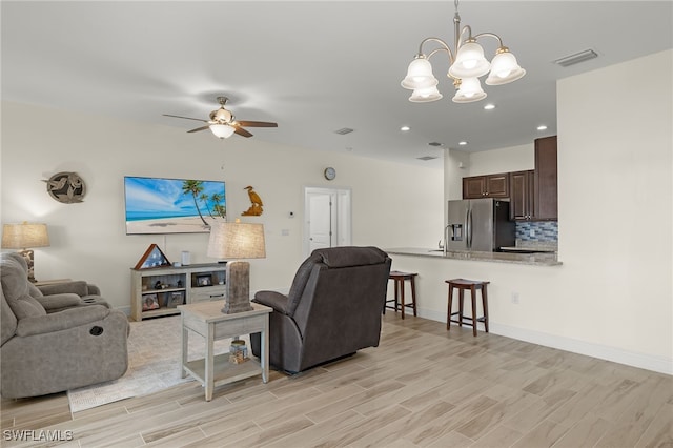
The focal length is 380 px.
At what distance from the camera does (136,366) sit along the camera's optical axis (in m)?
3.32

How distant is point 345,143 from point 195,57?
145 inches

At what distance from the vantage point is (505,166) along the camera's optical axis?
22.7 feet

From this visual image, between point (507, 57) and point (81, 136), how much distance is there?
16.3 ft

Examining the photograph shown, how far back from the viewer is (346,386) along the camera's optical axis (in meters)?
2.92

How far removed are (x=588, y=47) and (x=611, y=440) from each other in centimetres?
286

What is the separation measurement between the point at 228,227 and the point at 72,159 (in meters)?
3.24

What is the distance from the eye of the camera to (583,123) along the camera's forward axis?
3658 mm

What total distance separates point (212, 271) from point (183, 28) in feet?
11.8

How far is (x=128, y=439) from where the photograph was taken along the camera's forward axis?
7.22 ft

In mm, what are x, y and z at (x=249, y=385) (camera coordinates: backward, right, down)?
(-2928, -668, 1242)

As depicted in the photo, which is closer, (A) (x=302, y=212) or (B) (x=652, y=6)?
(B) (x=652, y=6)

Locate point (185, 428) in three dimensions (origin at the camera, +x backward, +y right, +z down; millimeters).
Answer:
(-2318, -920, 1247)

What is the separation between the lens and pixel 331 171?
734 cm

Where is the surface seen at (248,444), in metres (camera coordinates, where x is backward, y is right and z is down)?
(-2.15, -0.50, 1.25)

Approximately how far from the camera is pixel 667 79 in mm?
3168

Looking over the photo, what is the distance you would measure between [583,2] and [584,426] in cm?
268

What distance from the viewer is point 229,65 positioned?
3.41m

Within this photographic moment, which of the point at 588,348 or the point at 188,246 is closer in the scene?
the point at 588,348

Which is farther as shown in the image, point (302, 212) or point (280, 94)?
point (302, 212)

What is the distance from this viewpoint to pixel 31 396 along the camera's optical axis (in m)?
2.68

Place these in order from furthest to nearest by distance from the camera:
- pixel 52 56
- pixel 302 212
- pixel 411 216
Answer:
1. pixel 411 216
2. pixel 302 212
3. pixel 52 56

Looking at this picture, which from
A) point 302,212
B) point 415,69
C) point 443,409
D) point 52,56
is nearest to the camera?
point 415,69
